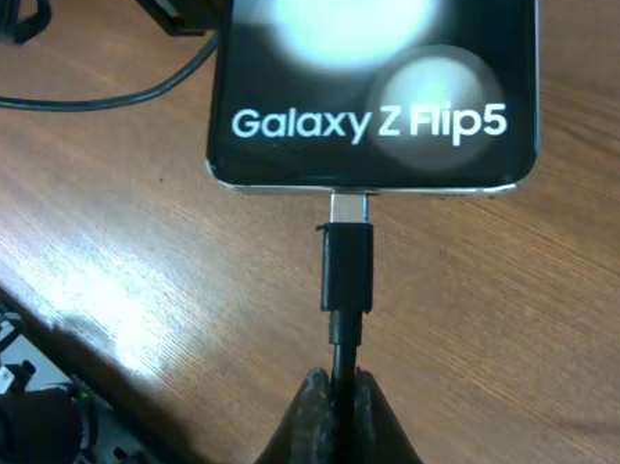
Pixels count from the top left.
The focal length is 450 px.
Checking: how far is the point at (390, 40) from the point at (339, 100)?
[A] 2.6 inches [B] 0.6 inches [C] 1.2 inches
B
is the camera less than 20 inches away from the point at (430, 407)
[A] No [B] Yes
B
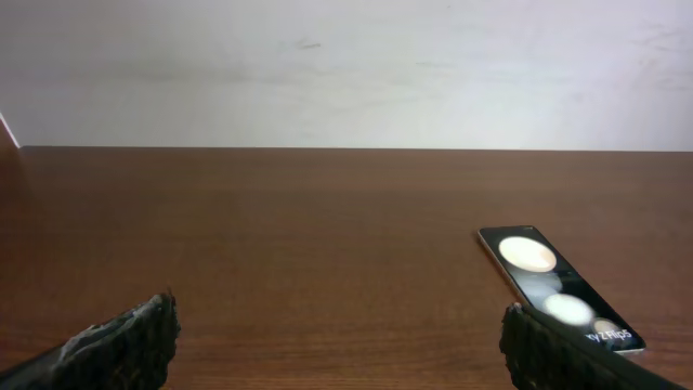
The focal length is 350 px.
Checking: how far is the point at (435, 216) from the point at (379, 153)?
[A] 7.9 inches [B] 5.2 inches
A
is the camera less than 12 inches away from the point at (552, 35)
[A] No [B] Yes
A
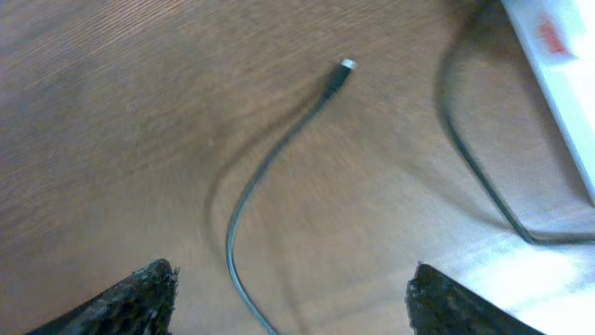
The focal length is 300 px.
Checking: how far is the point at (409, 234) from the point at (390, 39)?
[A] 5.7 inches [B] 2.7 inches
A
is the camera less than 5 inches away from the point at (390, 39)
[A] No [B] Yes
A
